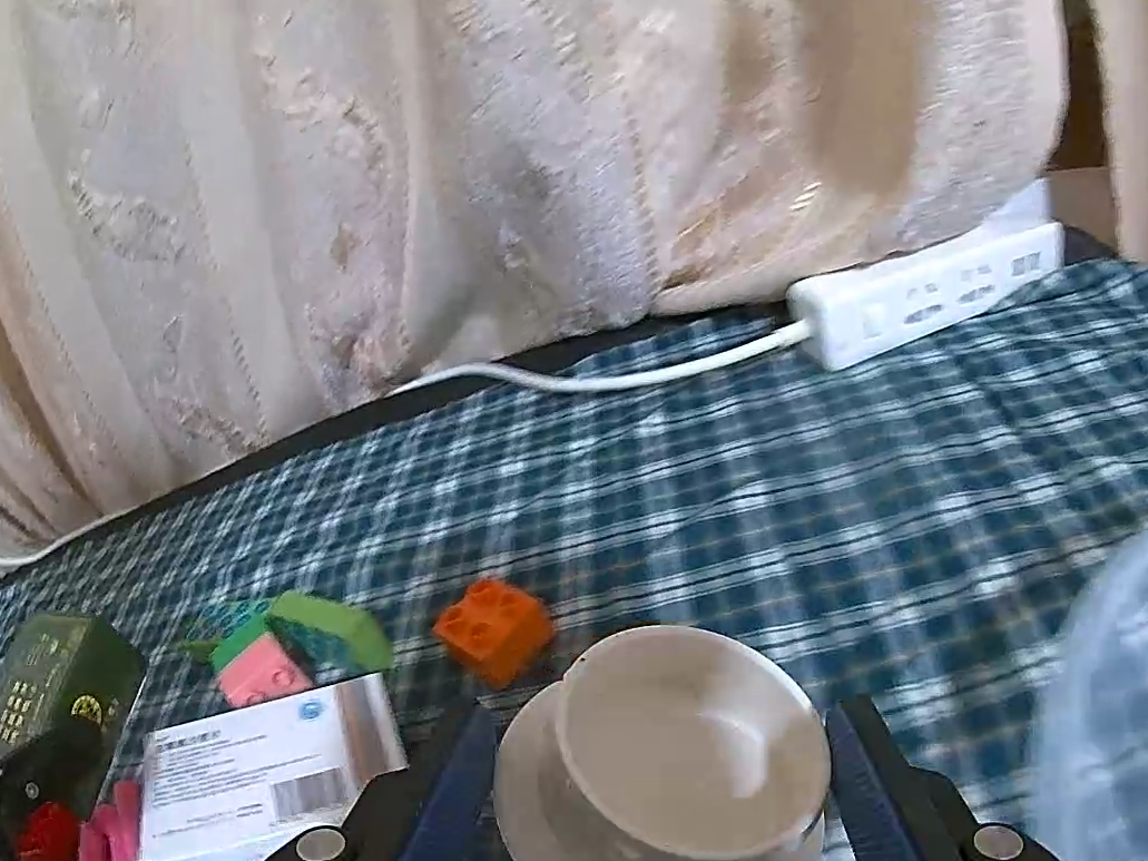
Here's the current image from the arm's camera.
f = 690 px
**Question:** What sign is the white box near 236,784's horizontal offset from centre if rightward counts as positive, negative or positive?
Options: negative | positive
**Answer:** negative

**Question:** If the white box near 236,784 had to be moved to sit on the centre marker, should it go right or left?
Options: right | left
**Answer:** right

